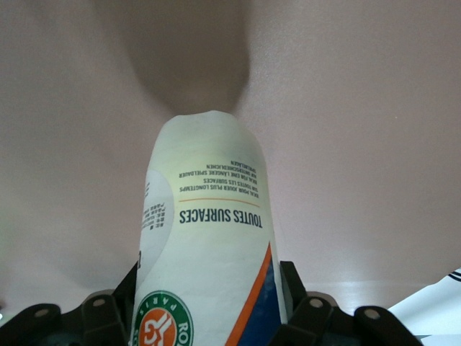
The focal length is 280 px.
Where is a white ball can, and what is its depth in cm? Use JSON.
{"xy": [209, 285], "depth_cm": 10.7}
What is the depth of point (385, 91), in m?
0.205
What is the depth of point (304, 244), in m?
0.409
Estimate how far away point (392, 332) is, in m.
0.093
